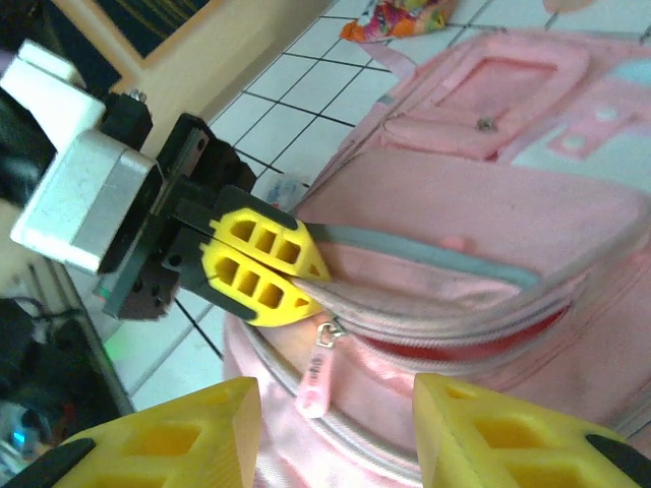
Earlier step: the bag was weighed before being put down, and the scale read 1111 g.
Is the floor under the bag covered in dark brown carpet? No, it's white tiles with dark lines.
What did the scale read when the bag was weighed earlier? The scale read 1111 g.
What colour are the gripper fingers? The gripper fingers are yellow.
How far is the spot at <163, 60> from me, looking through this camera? 662 millimetres or so.
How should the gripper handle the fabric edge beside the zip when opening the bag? Grip it firmly and pull gently.
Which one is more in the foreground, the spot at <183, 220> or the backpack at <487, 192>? Should be the spot at <183, 220>.
